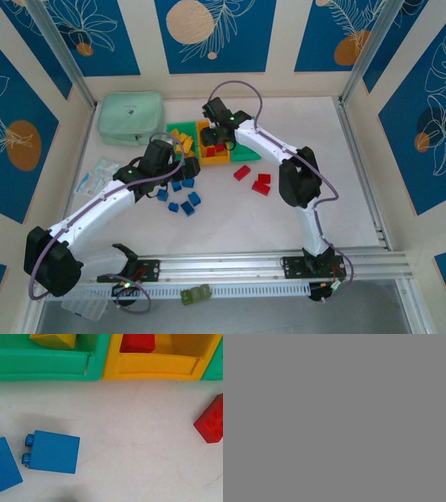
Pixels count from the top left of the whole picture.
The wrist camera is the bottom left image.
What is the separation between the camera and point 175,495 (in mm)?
286

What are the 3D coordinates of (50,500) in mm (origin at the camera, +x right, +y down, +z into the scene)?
(-56, 76, 236)

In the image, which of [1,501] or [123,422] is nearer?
[1,501]

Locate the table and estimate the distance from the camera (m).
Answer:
(159,477), 0.282 m

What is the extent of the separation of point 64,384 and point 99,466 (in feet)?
0.293

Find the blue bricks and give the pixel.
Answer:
[51,452]

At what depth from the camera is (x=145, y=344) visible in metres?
0.259

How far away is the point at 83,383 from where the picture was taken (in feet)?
0.872

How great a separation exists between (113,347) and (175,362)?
7.6cm

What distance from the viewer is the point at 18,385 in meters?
0.241

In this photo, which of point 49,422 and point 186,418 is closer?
point 49,422

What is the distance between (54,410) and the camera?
250 millimetres

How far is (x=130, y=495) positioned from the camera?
266 millimetres

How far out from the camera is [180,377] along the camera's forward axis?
274 mm

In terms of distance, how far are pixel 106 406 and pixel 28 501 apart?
11.8 cm

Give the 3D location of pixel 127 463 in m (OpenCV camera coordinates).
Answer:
(0.017, 0.048, 0.270)

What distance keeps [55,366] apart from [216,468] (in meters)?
0.230

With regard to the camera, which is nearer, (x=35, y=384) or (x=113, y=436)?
(x=35, y=384)

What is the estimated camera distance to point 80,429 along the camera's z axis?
25.7 cm
